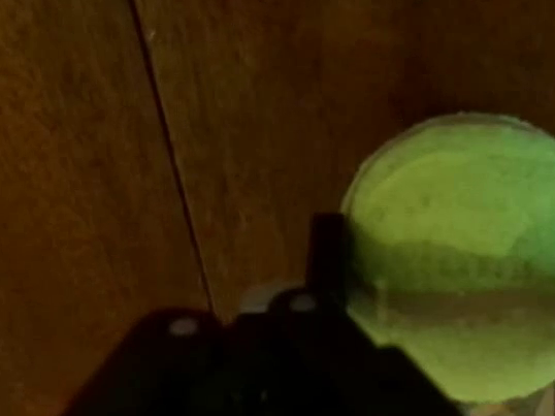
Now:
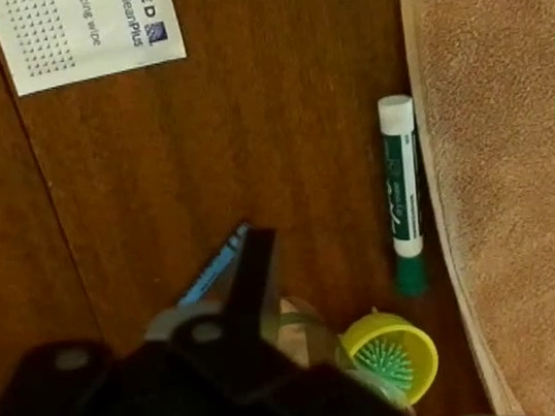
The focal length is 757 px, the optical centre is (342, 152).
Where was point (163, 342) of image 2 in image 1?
on the gripper
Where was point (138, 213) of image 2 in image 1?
[312, 118]
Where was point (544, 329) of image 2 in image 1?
out of view
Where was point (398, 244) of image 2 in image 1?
out of view
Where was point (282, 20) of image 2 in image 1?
out of view
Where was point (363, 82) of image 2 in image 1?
out of view
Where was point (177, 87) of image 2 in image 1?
out of view
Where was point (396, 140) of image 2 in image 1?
out of view
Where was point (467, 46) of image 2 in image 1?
out of view
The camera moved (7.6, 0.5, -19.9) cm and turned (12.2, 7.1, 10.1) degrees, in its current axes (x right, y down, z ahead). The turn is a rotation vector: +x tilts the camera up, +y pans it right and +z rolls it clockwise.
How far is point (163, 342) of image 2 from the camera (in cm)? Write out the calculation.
Same point in image 1: it moves with the camera, so can't triangulate
Depth ≈ 11.6 cm
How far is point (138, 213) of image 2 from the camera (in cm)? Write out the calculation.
Same point in image 1: (312, 118)
Lens distortion: small
With the camera's turn undone = (312, 118) rotated by (-12.2, -7.1, -10.1) degrees = (225, 295)
Shift in x = 225 - 138 = 87 px
Pixels from centre = 225 - 342 = -117 px
Depth = (focal length × move right - pixels from centre × move ahead) / shift = (757 × 7.6 - (-117) × (-19.9)) / 87 = (5753.2 - 2328.3) / 87 = 3424.9 / 87 = 39.4 cm
